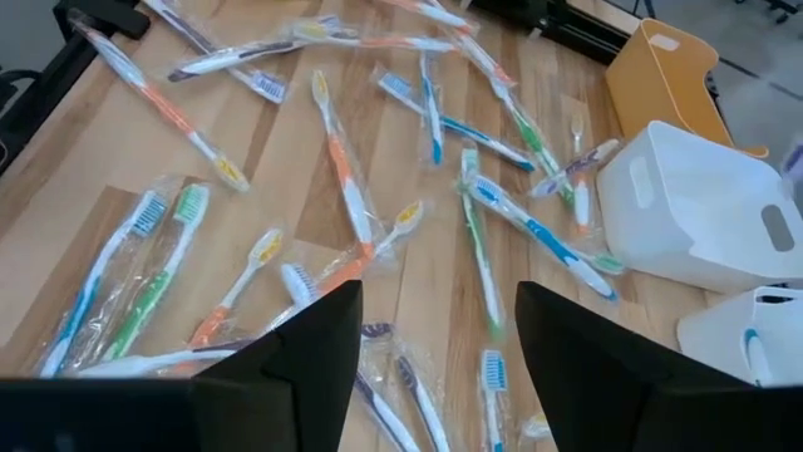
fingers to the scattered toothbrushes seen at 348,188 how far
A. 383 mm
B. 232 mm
B
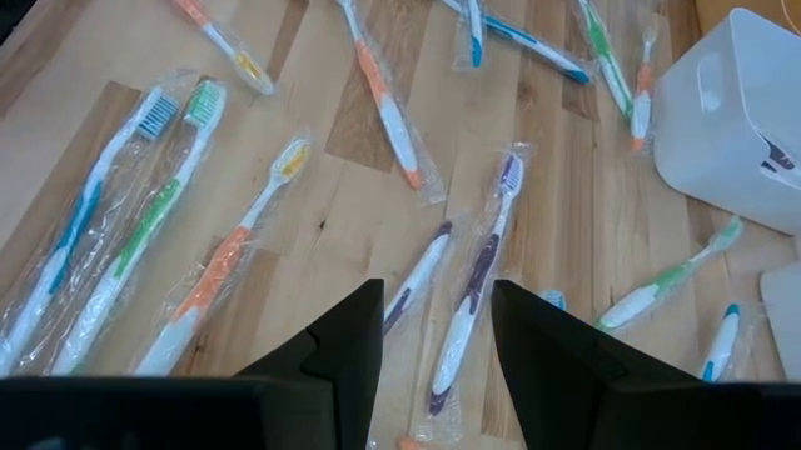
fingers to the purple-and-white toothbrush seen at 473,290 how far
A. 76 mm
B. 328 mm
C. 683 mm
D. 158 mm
D
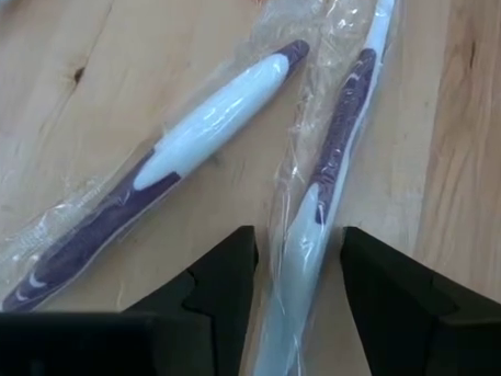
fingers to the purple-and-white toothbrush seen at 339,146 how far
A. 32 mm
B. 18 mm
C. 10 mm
A
